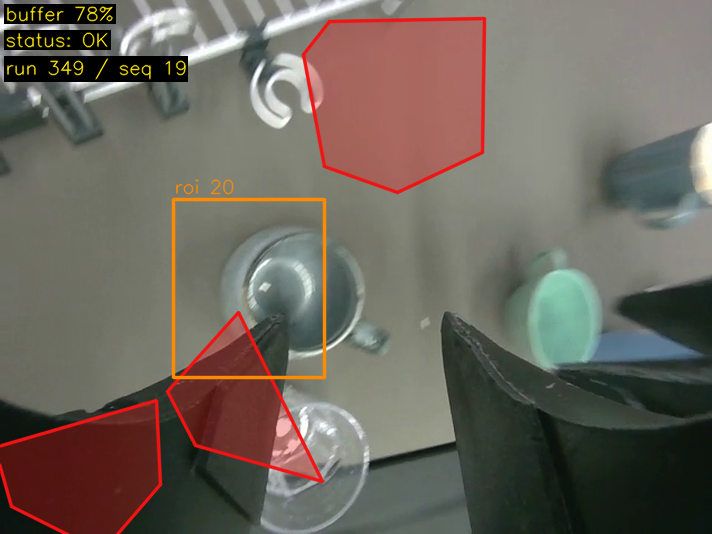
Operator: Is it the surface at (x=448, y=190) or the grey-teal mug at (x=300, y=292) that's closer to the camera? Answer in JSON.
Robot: {"result": "grey-teal mug at (x=300, y=292)"}
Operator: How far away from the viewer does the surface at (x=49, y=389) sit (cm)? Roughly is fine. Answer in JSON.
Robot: {"result_cm": 30}
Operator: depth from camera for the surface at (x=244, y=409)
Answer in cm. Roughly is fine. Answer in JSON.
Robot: {"result_cm": 10}
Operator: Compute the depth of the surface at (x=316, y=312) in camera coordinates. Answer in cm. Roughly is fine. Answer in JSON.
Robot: {"result_cm": 35}
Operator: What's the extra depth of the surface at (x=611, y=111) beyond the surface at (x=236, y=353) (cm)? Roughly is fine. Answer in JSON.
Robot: {"result_cm": 42}
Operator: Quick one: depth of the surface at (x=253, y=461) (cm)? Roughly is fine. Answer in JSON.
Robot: {"result_cm": 10}
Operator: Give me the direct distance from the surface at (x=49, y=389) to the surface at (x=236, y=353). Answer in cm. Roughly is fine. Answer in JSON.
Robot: {"result_cm": 28}
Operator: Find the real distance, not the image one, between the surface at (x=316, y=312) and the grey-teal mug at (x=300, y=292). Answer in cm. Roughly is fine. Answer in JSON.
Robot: {"result_cm": 3}
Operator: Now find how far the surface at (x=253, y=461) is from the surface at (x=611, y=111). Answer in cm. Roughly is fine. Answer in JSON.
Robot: {"result_cm": 58}
